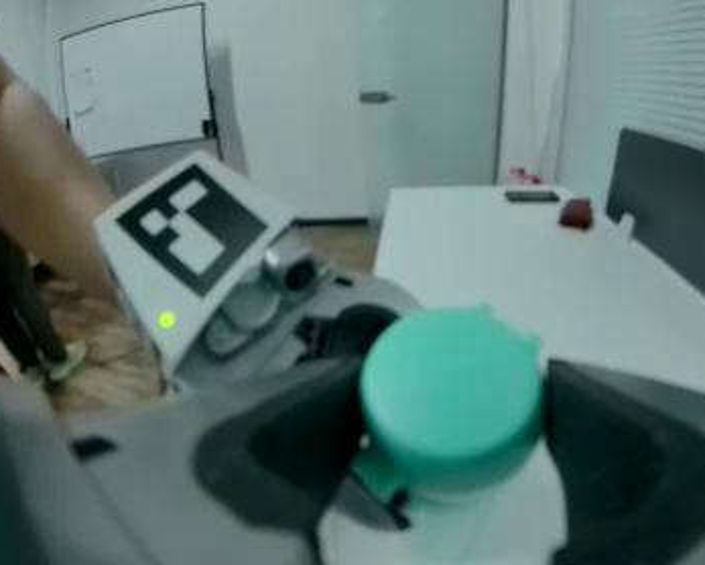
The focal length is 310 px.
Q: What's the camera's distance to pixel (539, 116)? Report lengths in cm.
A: 179.3 centimeters.
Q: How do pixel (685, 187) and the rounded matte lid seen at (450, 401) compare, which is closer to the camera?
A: The rounded matte lid seen at (450, 401).
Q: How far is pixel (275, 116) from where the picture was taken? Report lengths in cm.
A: 216.6 centimeters.
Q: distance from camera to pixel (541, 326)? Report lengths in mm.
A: 401 millimeters.
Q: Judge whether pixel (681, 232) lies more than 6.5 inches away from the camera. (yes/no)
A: Yes.
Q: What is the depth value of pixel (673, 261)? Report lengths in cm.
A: 38.9 centimeters.
